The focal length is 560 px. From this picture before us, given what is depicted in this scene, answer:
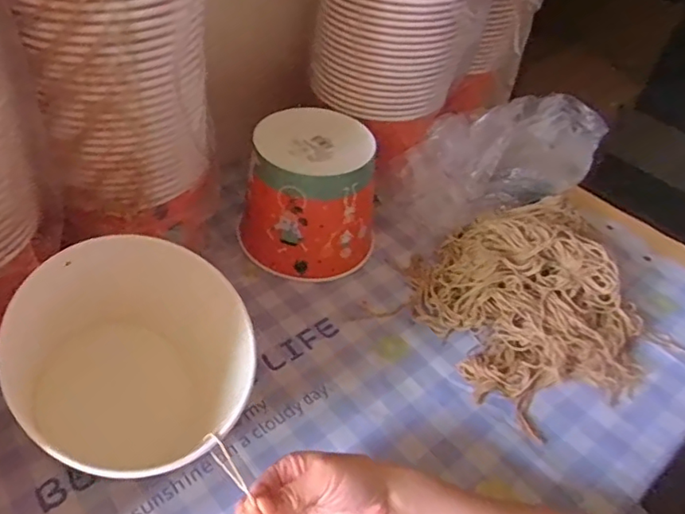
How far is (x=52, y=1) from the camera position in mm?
348

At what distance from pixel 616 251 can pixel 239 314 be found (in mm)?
547

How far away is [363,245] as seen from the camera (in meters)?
0.644

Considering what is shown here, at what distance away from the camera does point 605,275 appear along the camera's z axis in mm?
620

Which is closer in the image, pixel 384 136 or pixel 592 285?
pixel 592 285

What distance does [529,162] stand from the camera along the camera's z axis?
770mm

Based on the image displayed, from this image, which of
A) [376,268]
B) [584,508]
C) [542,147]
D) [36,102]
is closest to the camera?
[36,102]

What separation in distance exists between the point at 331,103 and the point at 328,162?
129 millimetres

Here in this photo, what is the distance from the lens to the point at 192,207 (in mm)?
547

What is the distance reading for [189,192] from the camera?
0.534 metres

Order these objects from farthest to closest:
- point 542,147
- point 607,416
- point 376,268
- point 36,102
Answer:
point 542,147
point 376,268
point 607,416
point 36,102

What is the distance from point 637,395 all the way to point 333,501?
0.369m

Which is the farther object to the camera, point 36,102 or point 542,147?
point 542,147

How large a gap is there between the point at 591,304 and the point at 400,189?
23.1cm

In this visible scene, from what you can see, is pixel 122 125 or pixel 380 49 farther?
pixel 380 49

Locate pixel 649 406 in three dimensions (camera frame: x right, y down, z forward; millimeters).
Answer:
(294, 143, 595)

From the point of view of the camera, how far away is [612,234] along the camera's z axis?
31.53 inches

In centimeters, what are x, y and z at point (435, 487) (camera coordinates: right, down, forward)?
(6.4, 16.1, 41.9)

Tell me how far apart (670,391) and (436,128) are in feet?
1.179

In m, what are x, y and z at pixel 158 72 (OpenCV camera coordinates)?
(-0.137, -0.137, 0.398)

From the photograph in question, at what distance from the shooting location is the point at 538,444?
540 millimetres

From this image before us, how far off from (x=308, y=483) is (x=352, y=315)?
26.2 centimetres

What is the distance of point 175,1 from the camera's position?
1.212ft
